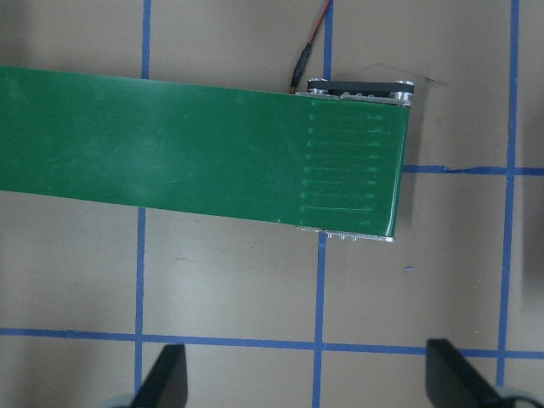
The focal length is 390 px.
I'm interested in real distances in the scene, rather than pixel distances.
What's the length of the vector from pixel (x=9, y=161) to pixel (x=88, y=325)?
approximately 24.3 centimetres
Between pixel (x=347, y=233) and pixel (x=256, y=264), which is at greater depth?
pixel (x=256, y=264)
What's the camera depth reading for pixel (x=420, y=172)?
approximately 52.0 centimetres
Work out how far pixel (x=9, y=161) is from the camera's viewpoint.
approximately 46.7 centimetres
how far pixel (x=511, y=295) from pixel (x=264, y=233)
approximately 33.8 centimetres
